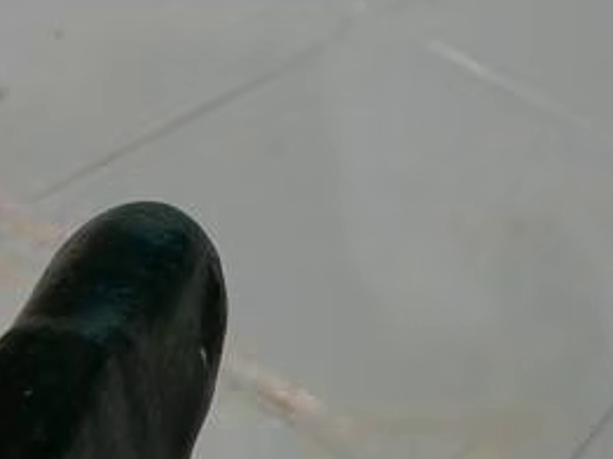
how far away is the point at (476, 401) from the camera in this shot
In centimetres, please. 16.7 cm
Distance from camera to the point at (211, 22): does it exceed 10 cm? Yes
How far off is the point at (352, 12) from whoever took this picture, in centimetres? 24.2 cm
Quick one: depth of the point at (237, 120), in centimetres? 20.8 cm
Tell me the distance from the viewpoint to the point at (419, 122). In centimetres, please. 21.6 cm
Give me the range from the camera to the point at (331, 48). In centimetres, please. 23.0 cm
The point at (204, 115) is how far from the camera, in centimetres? 20.7 cm
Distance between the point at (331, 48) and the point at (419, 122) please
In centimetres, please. 3.1 cm
